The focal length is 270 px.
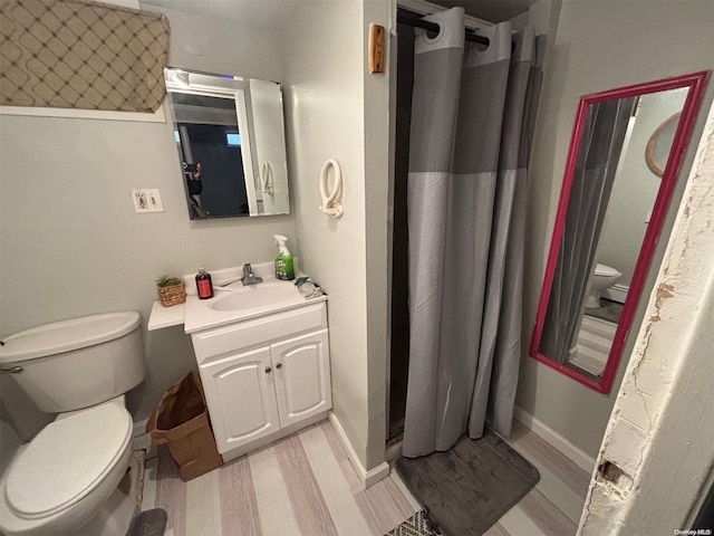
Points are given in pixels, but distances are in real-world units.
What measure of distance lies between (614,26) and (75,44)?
213cm

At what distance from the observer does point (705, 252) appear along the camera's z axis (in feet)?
0.95

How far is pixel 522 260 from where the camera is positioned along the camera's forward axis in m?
1.24

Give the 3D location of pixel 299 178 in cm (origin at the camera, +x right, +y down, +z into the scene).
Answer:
(-33, -51, 152)

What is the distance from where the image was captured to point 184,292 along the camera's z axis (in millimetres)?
1419

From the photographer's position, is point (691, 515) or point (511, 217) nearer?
point (691, 515)

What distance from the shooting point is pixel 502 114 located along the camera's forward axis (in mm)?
1057

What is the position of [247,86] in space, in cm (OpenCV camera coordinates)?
(-59, -97, 143)

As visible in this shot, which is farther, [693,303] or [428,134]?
[428,134]

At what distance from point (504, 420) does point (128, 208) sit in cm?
219

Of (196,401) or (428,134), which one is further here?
(196,401)

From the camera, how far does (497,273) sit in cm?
121

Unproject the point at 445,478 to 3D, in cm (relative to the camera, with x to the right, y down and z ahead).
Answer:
(43, 102, 129)

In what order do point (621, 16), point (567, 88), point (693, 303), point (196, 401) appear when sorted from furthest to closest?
point (196, 401) > point (567, 88) > point (621, 16) > point (693, 303)

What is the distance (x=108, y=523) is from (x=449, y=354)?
5.23 ft

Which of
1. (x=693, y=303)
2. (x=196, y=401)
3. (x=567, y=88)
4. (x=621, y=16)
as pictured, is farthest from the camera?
(x=196, y=401)

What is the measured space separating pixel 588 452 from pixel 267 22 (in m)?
2.64

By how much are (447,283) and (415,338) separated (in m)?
0.29

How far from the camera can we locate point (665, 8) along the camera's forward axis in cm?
89

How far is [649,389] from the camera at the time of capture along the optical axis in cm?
34

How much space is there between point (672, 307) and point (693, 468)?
19cm

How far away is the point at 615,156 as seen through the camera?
1072mm

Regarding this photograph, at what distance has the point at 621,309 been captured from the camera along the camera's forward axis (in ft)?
3.63
